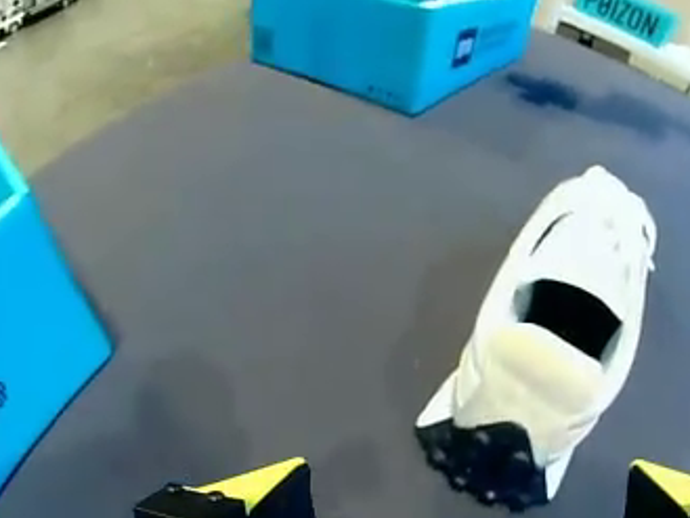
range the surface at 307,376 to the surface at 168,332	11 centimetres.
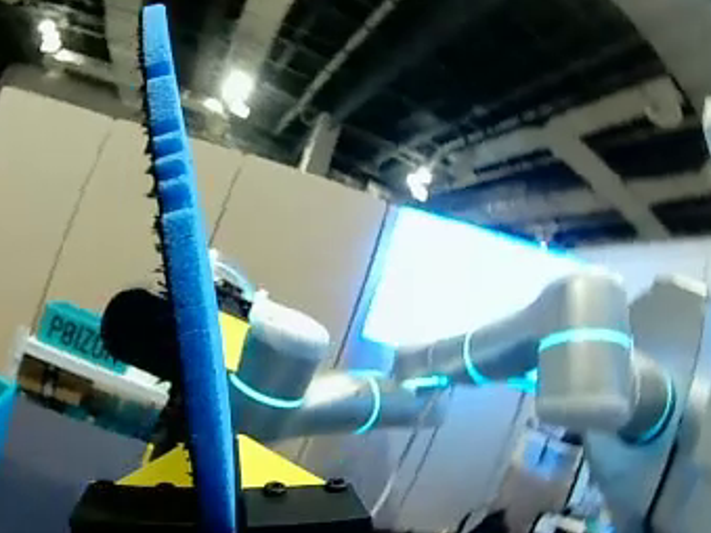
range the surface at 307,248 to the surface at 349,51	477 centimetres.
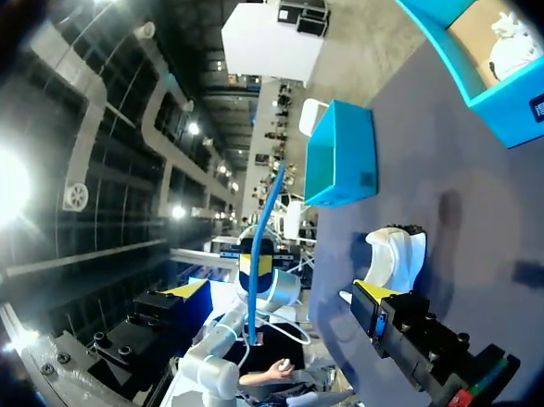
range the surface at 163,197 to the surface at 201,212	182 centimetres.
